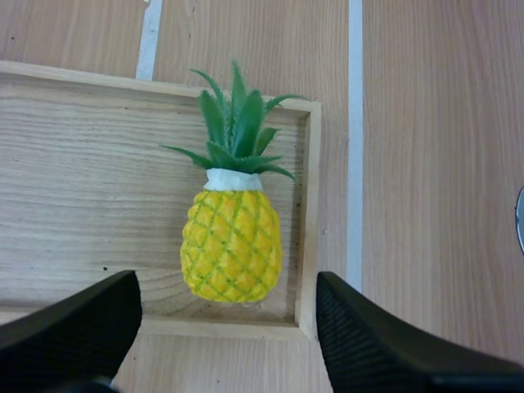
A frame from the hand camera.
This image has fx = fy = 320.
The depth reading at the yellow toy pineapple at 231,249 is 159 mm.
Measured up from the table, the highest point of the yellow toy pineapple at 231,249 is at 75 mm.
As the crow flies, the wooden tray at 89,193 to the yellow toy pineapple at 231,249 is 115 mm.
